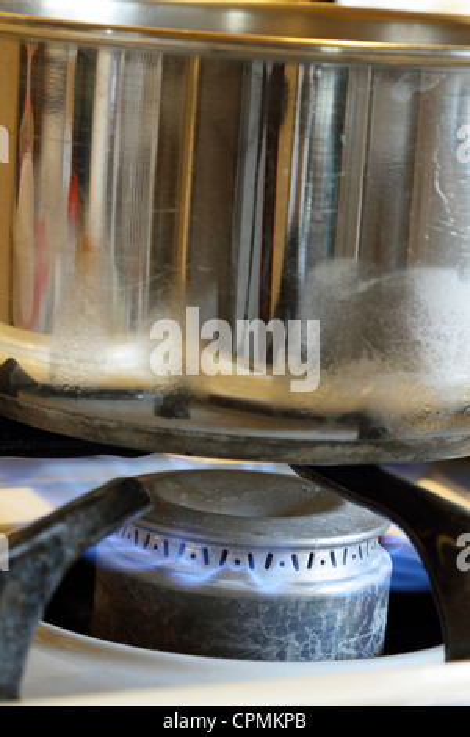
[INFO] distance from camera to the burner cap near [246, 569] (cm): 48
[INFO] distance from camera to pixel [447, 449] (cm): 45
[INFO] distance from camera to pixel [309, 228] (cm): 42
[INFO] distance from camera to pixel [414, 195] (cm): 42
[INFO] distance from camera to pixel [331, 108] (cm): 41
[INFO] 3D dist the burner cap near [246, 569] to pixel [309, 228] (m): 0.10
